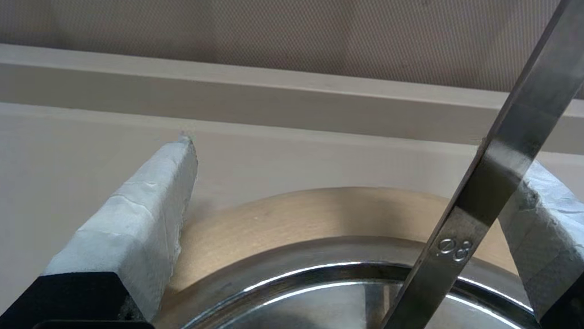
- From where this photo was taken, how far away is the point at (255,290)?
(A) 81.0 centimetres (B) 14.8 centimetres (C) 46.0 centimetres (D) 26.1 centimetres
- B
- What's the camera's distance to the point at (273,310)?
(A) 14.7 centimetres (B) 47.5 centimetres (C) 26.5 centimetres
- A
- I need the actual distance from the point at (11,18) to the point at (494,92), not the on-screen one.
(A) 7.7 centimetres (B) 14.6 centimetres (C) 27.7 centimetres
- C
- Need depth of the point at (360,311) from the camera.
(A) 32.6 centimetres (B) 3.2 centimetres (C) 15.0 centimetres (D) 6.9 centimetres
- C
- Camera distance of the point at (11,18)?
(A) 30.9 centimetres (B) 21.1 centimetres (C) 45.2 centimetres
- B
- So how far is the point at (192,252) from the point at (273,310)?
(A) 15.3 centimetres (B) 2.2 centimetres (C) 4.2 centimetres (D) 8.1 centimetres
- C
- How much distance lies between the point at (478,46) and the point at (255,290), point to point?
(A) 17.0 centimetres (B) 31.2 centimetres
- A
